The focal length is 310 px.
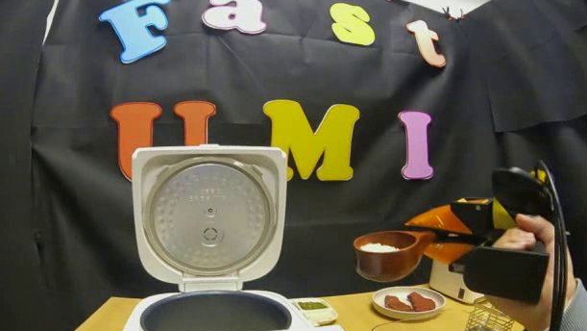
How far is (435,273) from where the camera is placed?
2.467 ft

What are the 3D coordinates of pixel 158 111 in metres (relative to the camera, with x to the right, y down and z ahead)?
(-0.375, -0.189, 0.815)

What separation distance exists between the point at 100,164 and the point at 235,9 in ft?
2.404

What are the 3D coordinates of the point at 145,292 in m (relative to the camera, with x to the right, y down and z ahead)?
(-0.412, 0.409, 0.732)

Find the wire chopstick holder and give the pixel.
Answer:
(485,325)

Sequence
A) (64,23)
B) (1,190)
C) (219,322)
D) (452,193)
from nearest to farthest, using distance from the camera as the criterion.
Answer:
(219,322)
(1,190)
(64,23)
(452,193)

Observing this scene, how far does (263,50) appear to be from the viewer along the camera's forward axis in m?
0.931

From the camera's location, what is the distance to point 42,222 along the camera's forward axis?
64.8cm

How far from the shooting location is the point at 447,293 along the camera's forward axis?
688 millimetres

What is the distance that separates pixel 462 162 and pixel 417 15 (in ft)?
2.321

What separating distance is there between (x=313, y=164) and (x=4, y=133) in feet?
3.008

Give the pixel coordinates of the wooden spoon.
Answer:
(390, 253)

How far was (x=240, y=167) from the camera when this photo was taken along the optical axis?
418mm

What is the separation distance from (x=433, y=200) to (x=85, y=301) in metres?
1.215

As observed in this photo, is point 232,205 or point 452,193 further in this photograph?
point 452,193

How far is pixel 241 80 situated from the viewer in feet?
2.956

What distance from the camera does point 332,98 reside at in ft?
3.204

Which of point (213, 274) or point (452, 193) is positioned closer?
point (213, 274)

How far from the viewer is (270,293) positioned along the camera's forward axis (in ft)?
1.388
